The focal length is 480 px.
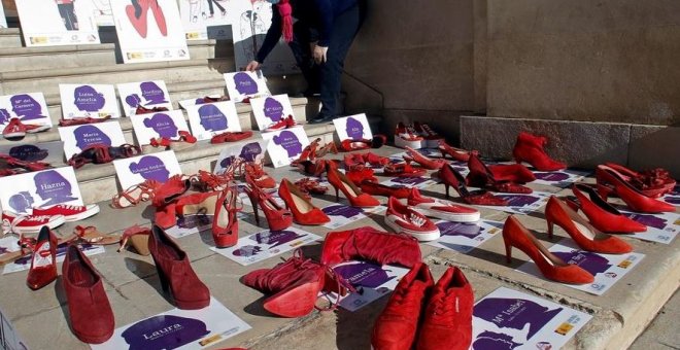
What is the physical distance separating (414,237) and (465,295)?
0.98m

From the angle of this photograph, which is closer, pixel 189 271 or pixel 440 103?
pixel 189 271

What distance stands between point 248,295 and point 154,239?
55 centimetres

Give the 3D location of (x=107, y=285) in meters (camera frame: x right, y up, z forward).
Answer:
(-1.17, -0.56, 2.43)

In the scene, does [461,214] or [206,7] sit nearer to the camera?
[461,214]

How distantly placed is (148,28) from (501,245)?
483 centimetres

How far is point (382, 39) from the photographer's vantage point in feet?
19.4

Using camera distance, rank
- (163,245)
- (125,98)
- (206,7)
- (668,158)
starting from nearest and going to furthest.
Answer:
(163,245) → (668,158) → (125,98) → (206,7)

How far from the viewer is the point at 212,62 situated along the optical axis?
20.2ft

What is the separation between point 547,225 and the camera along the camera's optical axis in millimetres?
2805

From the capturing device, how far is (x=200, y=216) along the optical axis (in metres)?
3.42

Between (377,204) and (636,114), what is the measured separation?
2.25m

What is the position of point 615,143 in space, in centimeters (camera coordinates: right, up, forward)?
(225, 26, 394)

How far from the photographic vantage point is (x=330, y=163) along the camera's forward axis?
367cm

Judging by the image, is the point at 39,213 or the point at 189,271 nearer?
the point at 189,271

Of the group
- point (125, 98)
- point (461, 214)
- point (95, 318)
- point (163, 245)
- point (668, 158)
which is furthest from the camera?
point (125, 98)

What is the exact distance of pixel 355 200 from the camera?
3400 mm

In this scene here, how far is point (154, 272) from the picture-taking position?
2.57 meters

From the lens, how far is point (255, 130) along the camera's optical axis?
5.52 metres

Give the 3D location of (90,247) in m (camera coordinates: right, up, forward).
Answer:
(-1.53, -0.44, 2.95)

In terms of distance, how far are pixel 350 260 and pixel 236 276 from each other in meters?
0.59

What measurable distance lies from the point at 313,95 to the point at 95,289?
4.63 m

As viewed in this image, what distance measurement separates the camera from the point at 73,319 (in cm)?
194
